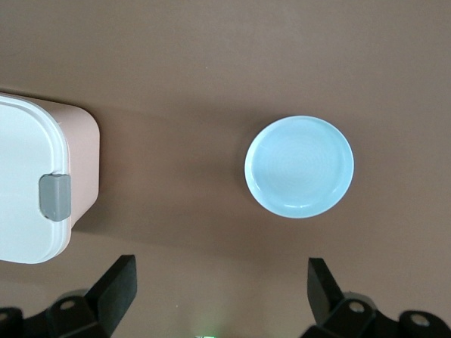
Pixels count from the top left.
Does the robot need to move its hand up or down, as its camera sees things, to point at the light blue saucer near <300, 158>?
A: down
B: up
B: up
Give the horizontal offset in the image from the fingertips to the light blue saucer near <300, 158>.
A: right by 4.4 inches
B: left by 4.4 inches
A: right by 4.4 inches
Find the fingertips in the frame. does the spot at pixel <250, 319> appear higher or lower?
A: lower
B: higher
A: lower
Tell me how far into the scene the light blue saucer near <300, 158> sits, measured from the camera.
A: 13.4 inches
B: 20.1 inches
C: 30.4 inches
B: 20.1 inches
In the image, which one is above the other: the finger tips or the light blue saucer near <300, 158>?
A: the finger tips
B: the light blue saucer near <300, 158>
B: the light blue saucer near <300, 158>
